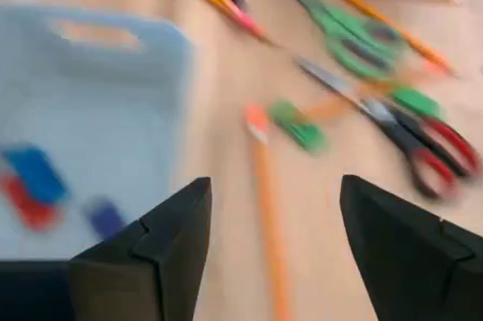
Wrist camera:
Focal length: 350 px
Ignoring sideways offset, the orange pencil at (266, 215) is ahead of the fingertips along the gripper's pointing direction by 5.2 inches.
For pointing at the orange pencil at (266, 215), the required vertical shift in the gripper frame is down.
